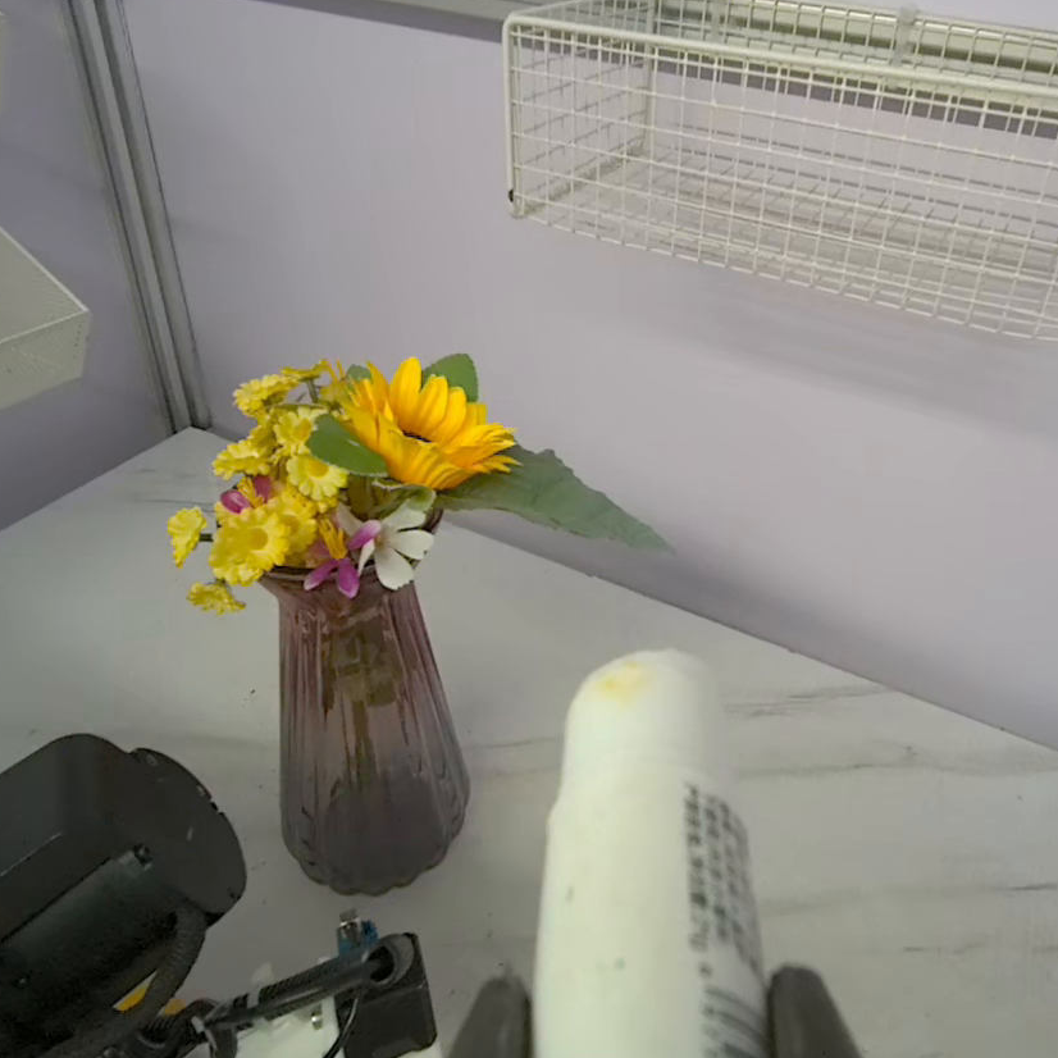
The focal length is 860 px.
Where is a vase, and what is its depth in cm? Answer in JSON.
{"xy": [373, 751], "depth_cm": 43.6}
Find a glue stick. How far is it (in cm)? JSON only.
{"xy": [647, 912], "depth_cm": 8.6}
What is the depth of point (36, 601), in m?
0.65
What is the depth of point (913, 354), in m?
0.54
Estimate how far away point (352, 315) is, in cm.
73.3
